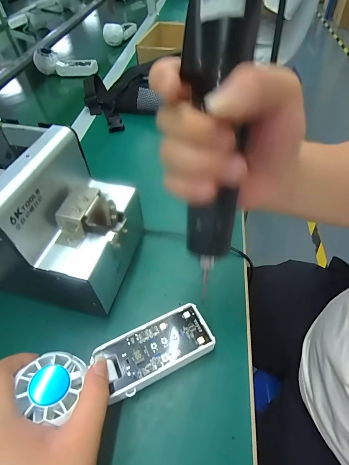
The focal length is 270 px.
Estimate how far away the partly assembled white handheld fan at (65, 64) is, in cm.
73.1
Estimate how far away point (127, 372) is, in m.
0.220
